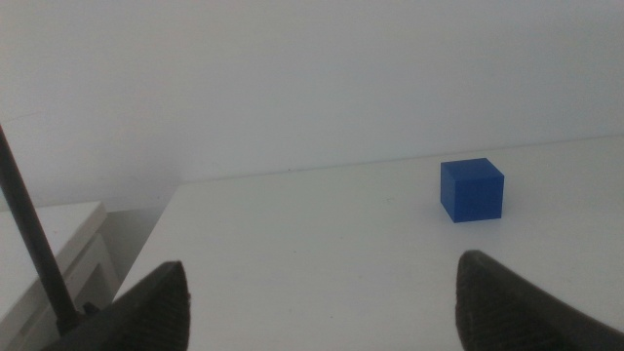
so is the blue cube @ column 472, row 190 left of the tool tip or what
no
Given the gripper's current pointing direction, how far ahead of the fingertips is the blue cube @ column 472, row 190 (cm)? Just the number.
32.5
